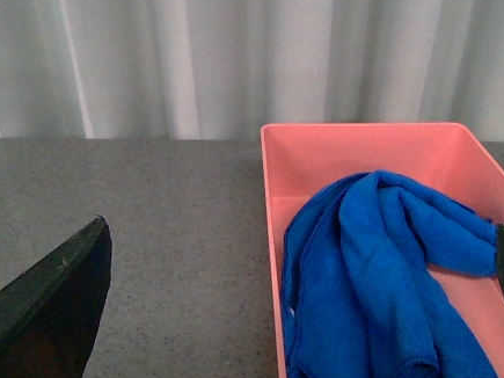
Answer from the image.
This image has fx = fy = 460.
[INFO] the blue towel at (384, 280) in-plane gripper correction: 9.9 cm right / 23.6 cm down
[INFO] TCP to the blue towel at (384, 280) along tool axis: 19.7 cm
